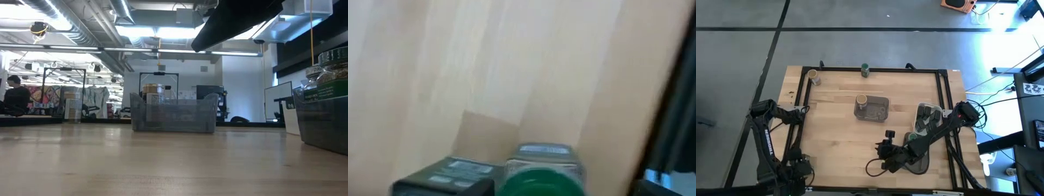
Query: Find the left/right offset of the black rail seen at (685, 95) relative to the tips of the gripper.
Result: Right 4 inches
Query: gripper pushed 8.9 inches where it points... still short of the black rail seen at (685, 95)?
Result: No
